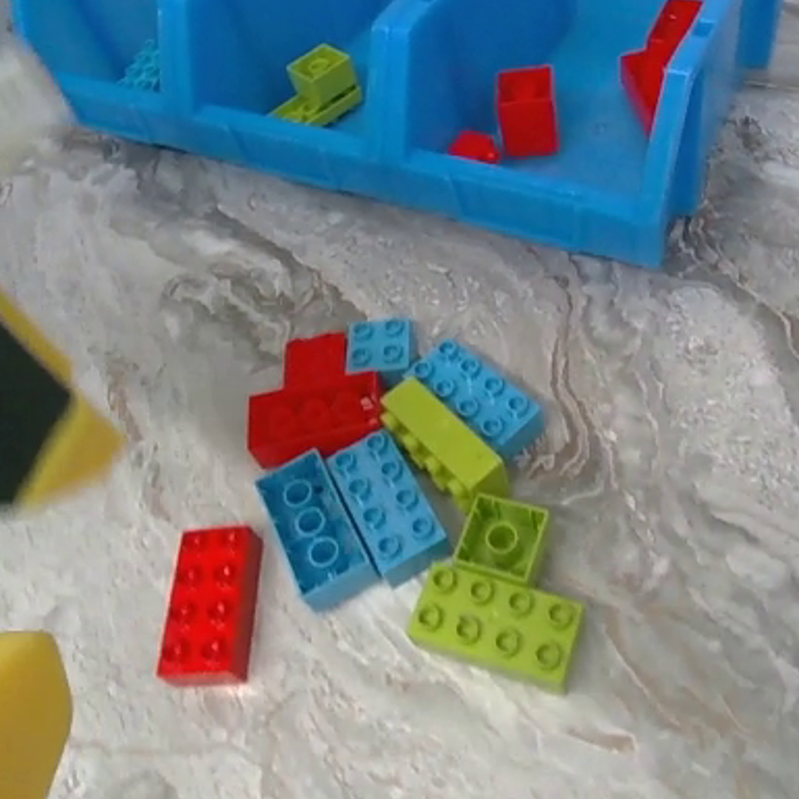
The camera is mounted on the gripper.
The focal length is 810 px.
Q: Toward which side of the picture must the lime square brick at pixel (501, 542) be pushed to come into line with the gripper? Return JSON.
A: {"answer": "left"}
Q: In this photo, is the gripper on the right or the left side of the lime green brick at pixel (501, 625)? Return JSON.
A: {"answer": "left"}
